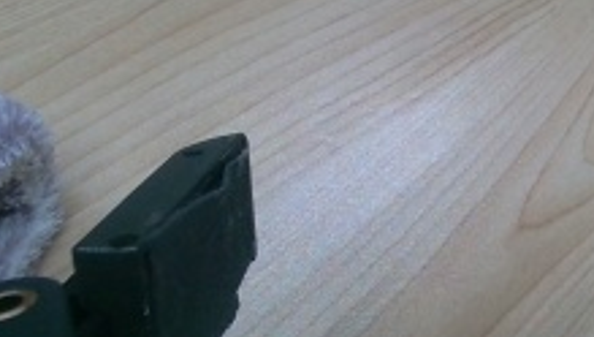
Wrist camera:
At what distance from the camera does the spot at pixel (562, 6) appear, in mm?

188

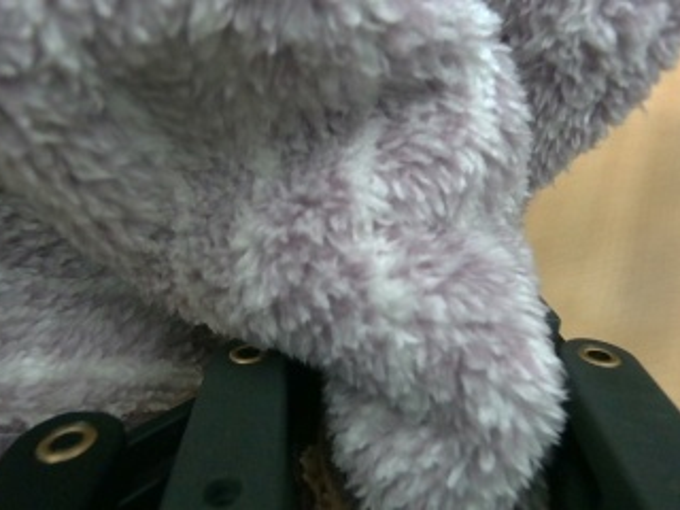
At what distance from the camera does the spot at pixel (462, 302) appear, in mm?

60

